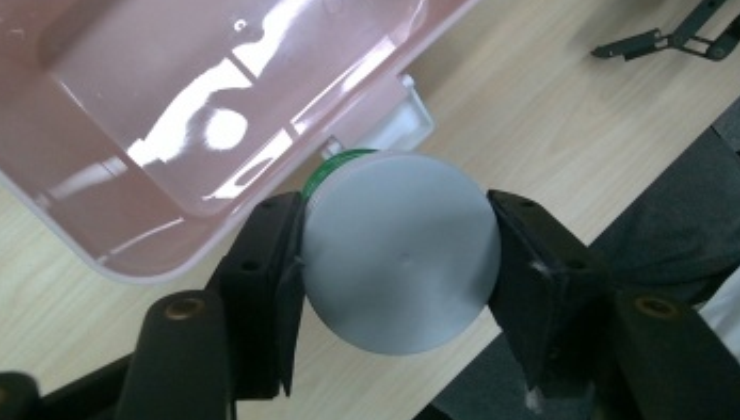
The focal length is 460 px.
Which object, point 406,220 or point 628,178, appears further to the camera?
point 628,178

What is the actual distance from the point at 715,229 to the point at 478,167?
0.265m

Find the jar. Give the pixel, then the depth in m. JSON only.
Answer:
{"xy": [399, 252], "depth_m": 0.091}

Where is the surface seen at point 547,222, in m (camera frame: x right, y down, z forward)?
(0.034, 0.002, 0.090)

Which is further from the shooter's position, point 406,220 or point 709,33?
point 709,33

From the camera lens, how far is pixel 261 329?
2.92 inches

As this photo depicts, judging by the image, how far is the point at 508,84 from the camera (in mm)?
313

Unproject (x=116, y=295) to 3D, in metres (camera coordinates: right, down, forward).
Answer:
(-0.156, 0.053, 0.278)

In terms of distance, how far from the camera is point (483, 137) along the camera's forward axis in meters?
0.314

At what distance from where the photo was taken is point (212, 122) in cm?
27.7

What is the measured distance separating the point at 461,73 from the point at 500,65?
0.091 feet

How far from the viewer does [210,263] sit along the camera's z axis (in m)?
0.287

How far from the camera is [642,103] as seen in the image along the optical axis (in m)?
0.336

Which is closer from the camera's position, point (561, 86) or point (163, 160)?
point (163, 160)

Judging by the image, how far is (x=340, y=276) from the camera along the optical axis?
91 mm

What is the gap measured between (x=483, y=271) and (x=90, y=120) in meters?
0.259

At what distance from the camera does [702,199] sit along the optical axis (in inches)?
16.85

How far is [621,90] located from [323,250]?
0.318 metres
